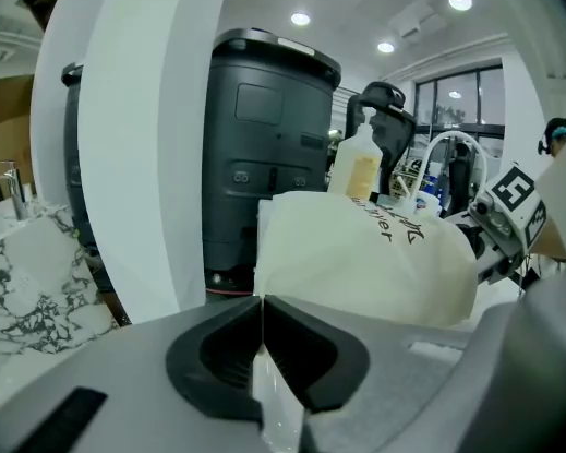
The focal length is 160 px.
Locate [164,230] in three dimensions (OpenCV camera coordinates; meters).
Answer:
(-0.229, 0.012, 0.272)

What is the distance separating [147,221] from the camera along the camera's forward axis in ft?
0.83

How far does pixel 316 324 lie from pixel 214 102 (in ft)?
1.97

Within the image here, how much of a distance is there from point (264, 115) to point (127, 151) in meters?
0.42

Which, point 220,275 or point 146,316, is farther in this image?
point 220,275

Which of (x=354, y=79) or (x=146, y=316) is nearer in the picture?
(x=146, y=316)

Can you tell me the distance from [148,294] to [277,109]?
2.227 feet

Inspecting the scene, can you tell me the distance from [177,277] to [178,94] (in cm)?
40.7

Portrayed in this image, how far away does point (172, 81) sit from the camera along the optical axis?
0.19 m

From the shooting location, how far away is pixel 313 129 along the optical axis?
0.56 metres

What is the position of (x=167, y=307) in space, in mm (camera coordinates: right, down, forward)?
(-302, 225, 360)

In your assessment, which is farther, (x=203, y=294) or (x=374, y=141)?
(x=374, y=141)

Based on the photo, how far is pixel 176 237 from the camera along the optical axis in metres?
0.33

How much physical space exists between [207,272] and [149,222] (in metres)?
0.45

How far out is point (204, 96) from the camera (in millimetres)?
343

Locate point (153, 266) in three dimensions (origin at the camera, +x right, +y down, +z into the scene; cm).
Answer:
(-28.5, 9.6, 29.9)

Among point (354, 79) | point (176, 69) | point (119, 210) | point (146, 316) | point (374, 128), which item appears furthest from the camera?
point (354, 79)

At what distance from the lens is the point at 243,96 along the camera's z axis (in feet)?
1.39

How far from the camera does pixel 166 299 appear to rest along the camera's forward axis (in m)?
0.35

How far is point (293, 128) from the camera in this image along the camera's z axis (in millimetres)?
527

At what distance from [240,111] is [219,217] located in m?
0.37

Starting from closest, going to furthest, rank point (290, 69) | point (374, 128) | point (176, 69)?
point (176, 69), point (290, 69), point (374, 128)

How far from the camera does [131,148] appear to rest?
7.58 inches
